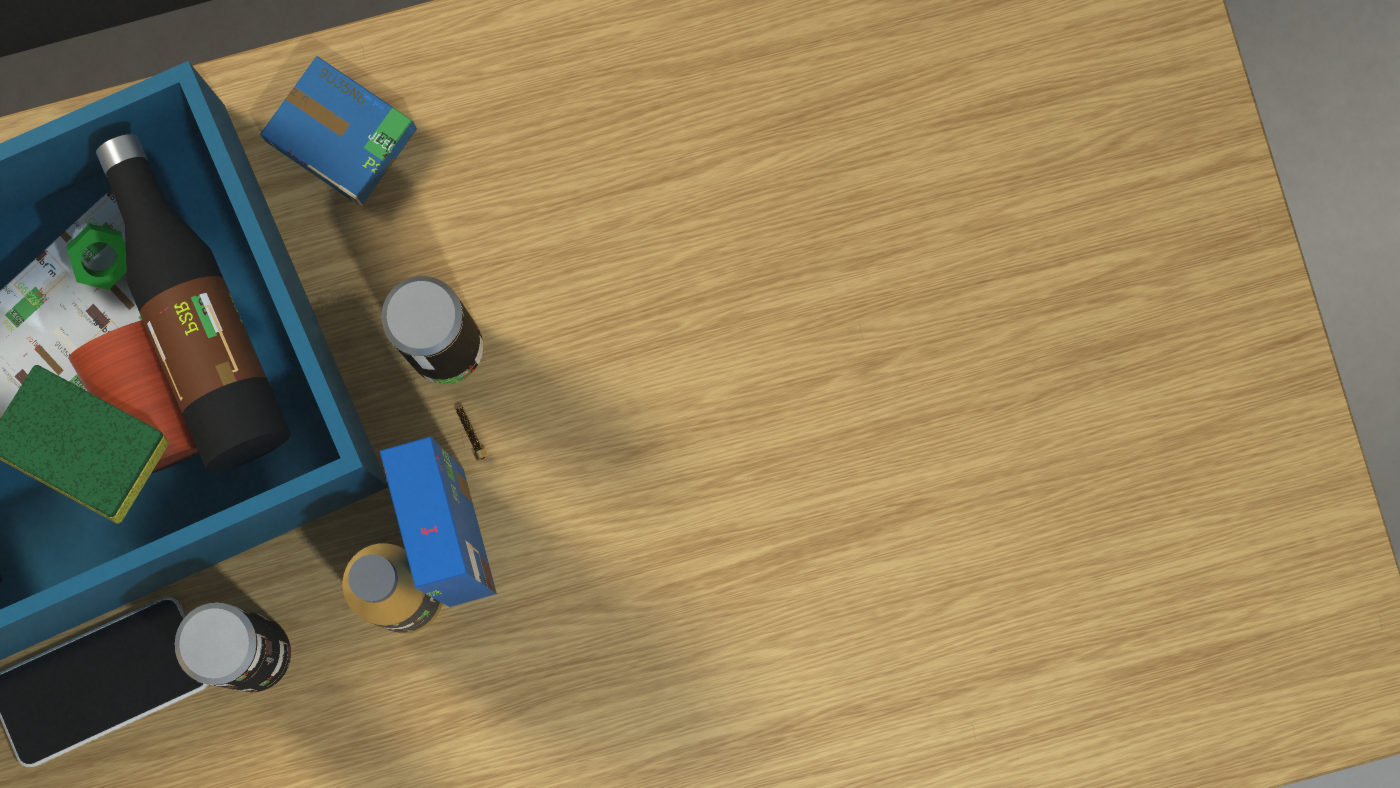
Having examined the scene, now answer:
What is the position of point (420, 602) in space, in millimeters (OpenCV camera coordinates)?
(-184, 137, 1820)

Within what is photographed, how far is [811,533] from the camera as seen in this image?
191.7 cm

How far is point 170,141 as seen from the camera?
6.442 ft

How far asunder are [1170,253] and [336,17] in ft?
3.375

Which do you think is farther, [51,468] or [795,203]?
[795,203]

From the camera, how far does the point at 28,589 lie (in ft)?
6.319

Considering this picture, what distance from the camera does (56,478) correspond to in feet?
5.980

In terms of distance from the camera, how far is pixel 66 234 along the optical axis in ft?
6.358

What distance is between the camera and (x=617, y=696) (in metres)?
1.905

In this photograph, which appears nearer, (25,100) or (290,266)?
(290,266)

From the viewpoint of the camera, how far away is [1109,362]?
1.927 meters

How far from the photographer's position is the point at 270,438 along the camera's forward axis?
1.825 m

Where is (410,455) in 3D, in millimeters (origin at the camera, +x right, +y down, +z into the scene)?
(-183, 39, 1754)

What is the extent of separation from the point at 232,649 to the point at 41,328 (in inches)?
11.80

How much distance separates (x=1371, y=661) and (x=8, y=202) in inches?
39.15

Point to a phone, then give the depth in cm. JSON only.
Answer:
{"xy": [94, 683], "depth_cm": 191.0}

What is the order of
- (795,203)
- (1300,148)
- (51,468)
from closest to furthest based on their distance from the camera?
1. (51,468)
2. (795,203)
3. (1300,148)

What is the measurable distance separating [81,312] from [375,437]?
0.222 metres
